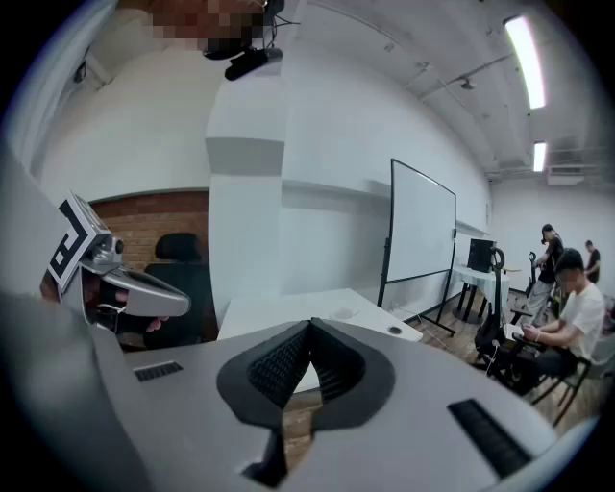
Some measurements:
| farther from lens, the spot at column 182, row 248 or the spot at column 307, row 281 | the spot at column 307, row 281 |
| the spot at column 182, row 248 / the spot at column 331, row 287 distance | 43.3 in |
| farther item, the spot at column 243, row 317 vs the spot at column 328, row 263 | the spot at column 328, row 263 |
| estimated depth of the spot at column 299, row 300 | 31.8 in |
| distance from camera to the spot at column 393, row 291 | 52.3 in |
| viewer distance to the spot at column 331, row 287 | 45.5 in |
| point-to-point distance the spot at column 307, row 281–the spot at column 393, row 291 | 36.7 in |
